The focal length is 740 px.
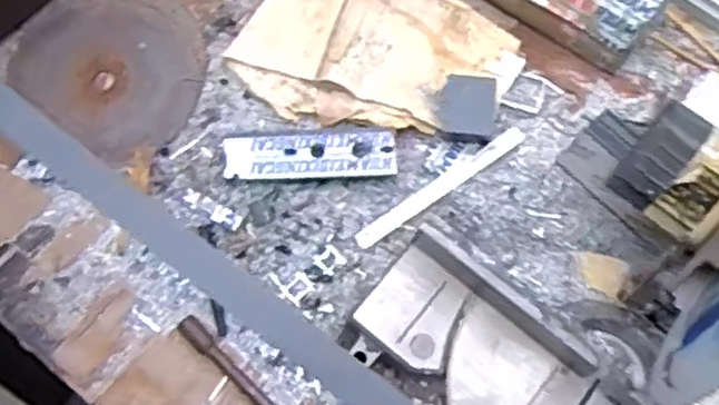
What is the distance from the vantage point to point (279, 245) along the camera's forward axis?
2.862 feet

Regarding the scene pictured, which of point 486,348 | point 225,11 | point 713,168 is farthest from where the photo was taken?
point 225,11

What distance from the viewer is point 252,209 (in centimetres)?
88.1

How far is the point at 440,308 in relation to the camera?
0.770 metres

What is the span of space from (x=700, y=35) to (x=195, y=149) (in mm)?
653

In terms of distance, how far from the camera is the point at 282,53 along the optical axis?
947 mm

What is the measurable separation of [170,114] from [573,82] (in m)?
0.507

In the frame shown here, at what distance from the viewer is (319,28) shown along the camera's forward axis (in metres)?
0.948

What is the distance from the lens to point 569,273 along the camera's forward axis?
2.560 feet

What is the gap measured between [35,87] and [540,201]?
2.082ft

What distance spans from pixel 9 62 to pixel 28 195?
6.96 inches

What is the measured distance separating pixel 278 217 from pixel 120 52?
0.301 meters

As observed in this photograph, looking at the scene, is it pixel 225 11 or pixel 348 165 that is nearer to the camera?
pixel 348 165

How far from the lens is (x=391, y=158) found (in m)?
0.875

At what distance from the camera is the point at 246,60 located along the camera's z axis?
37.53 inches

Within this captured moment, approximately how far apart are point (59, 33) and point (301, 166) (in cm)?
36.0

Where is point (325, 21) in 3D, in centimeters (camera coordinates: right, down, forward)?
(-4.4, -23.3, 95.1)

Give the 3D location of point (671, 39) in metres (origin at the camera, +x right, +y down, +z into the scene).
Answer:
(0.393, -0.205, 0.928)

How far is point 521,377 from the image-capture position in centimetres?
74.5

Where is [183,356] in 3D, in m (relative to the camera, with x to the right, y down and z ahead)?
(-0.196, 0.171, 0.820)

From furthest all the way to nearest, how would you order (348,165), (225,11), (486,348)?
(225,11) > (348,165) > (486,348)

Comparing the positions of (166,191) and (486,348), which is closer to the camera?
(486,348)

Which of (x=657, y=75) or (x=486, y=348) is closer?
(x=486, y=348)
